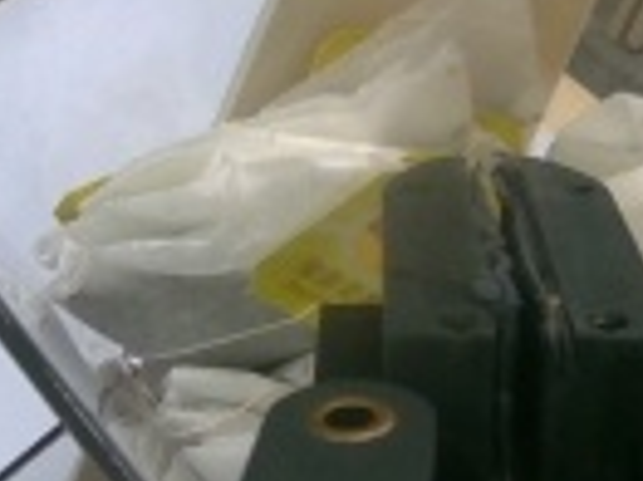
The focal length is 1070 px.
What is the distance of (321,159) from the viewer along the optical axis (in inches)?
5.26

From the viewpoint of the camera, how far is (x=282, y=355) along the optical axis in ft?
0.457

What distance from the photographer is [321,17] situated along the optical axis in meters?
0.167

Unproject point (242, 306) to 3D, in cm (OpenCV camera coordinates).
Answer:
(-1.0, 0.8, 14.1)

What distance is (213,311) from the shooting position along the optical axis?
5.54 inches

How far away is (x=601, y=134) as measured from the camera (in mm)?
179

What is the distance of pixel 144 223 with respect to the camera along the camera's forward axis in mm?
141

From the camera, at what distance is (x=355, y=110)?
14.0 cm

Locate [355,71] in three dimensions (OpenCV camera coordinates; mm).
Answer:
(5, -26, 159)

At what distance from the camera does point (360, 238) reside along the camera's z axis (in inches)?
5.28

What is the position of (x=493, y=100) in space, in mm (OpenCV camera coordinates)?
(30, -24, 181)

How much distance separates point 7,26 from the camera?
0.131 m
